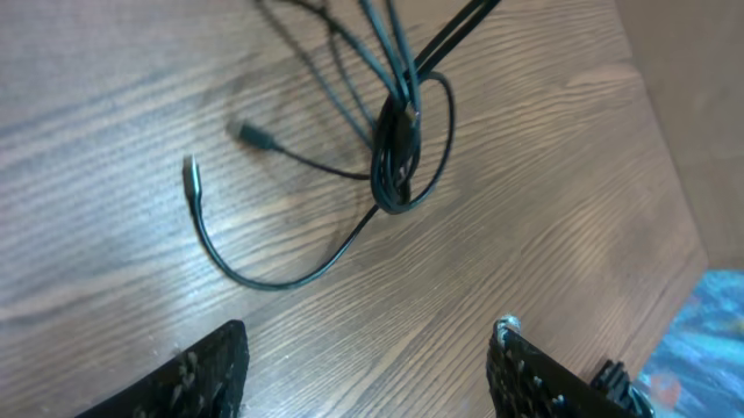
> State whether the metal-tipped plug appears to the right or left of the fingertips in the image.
left
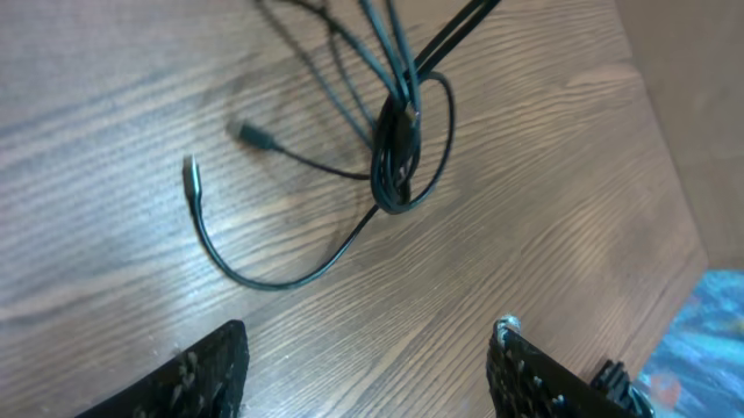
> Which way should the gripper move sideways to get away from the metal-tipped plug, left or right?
right
